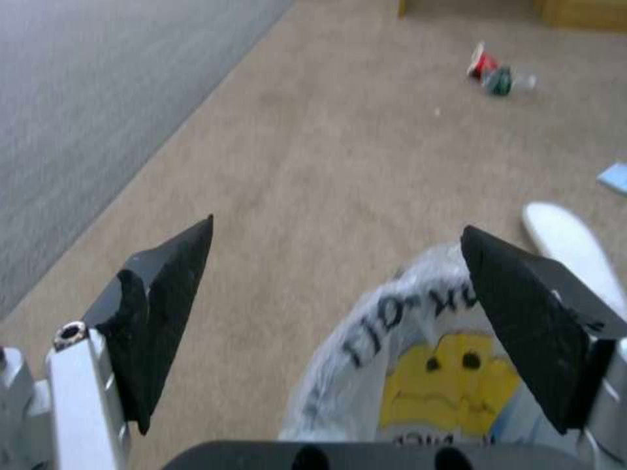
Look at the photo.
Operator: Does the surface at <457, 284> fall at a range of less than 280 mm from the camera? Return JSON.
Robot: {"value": true}
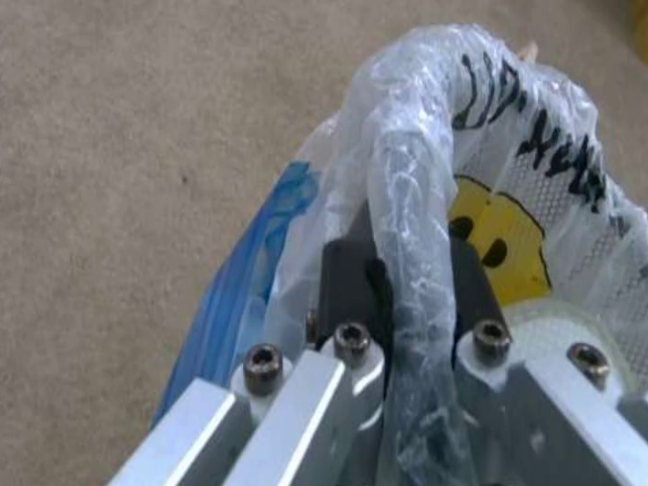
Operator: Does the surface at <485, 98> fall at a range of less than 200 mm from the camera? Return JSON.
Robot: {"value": true}
